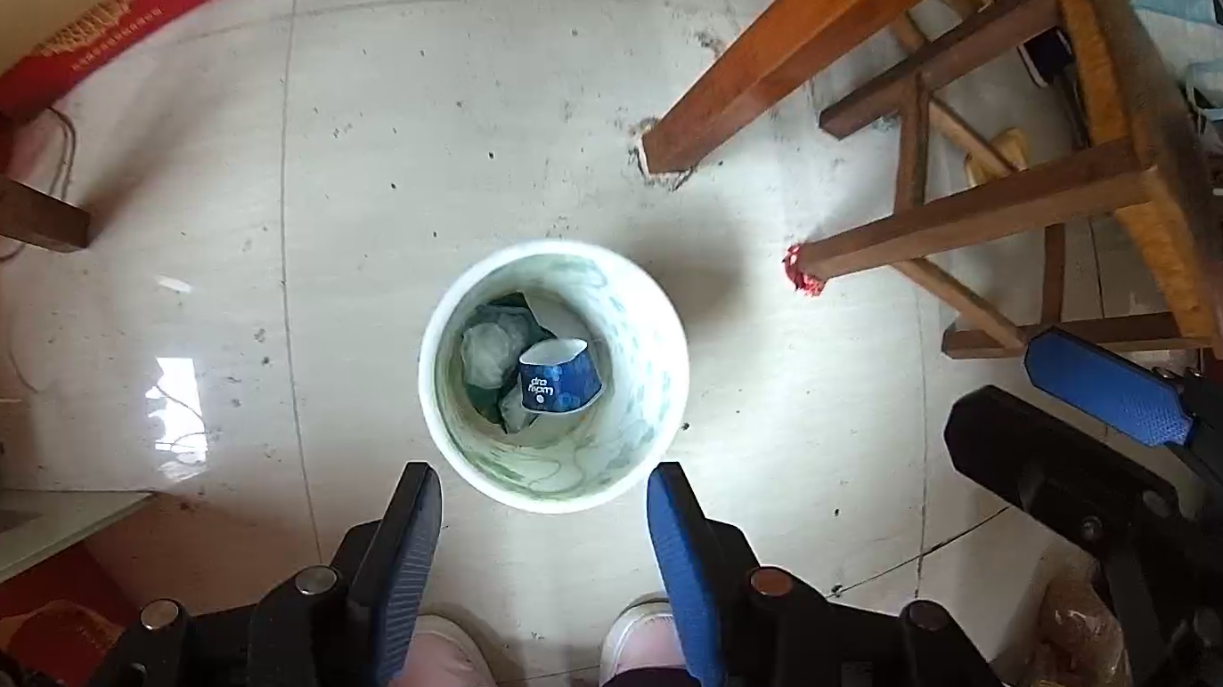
Width of the blue cup please.

Around 6.7 cm

